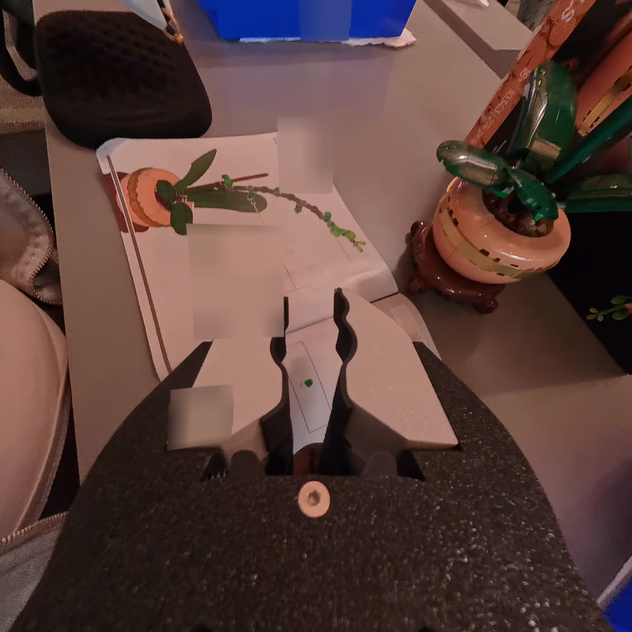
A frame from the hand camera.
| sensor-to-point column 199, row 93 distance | 24.3 cm |
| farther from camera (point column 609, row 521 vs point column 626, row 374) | Point column 626, row 374 |
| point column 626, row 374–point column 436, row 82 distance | 39.9 cm |
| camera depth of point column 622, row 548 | 16.3 cm |
